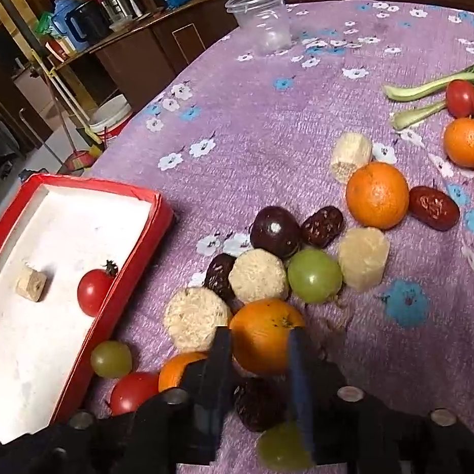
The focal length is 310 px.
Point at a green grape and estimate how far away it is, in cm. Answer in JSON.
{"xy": [314, 274], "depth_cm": 14.6}
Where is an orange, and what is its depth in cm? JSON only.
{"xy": [376, 187], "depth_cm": 14.8}
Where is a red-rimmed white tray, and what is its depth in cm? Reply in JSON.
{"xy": [12, 368], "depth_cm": 18.9}
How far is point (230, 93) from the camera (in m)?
0.31
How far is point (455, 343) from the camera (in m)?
0.12
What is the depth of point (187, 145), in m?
0.28
